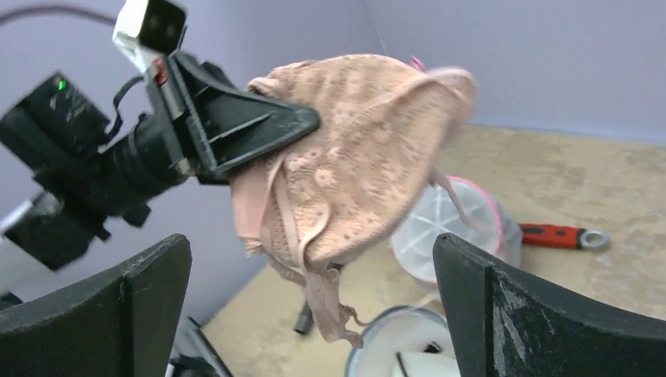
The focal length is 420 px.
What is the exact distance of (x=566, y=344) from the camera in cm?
7.3

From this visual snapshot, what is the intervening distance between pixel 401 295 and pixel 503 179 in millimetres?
284

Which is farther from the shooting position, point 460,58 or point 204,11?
point 460,58

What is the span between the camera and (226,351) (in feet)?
2.446

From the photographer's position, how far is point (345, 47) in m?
0.952

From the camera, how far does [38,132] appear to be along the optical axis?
0.978 feet

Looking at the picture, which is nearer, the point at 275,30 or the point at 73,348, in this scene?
the point at 73,348

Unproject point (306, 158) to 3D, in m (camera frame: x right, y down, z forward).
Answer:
(-0.018, -0.019, 0.276)

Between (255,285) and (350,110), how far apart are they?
0.663 metres

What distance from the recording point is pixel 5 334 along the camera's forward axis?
0.060 metres

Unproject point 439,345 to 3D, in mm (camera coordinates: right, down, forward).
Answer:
(131, 193, 514)

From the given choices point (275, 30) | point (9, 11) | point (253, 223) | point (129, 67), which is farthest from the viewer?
point (275, 30)

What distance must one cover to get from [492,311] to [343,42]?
0.916 metres

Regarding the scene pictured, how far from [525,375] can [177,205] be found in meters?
0.781

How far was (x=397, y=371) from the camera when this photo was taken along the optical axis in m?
0.494

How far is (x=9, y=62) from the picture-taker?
1.953ft

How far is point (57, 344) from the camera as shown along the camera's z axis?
0.231ft

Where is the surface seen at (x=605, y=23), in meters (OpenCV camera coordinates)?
(0.402, -0.243, 0.633)

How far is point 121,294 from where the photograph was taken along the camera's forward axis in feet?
0.309

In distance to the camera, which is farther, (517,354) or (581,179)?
(581,179)

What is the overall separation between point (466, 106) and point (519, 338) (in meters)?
0.151

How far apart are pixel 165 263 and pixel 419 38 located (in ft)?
2.929

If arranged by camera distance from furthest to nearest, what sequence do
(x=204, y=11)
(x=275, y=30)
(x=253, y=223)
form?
(x=275, y=30), (x=204, y=11), (x=253, y=223)
